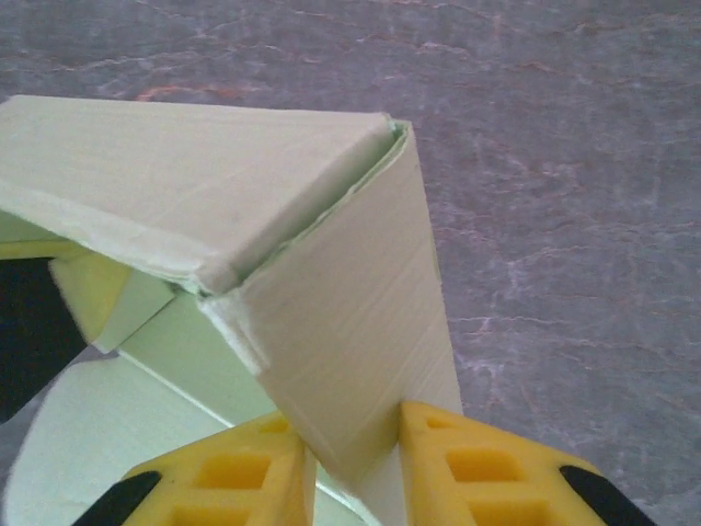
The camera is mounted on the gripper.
how far left-right is the paper box near (330,308) relative to the hand
Answer in centimeters.

0.4 cm to the left

Homework: given the wrist camera view, must the robot's hand move up or down to point directly at the paper box near (330,308)?
A. up
B. down

A

Please tell me the depth of the paper box near (330,308) as seen from the camera.
A. 7.1 cm
B. 14.0 cm

A

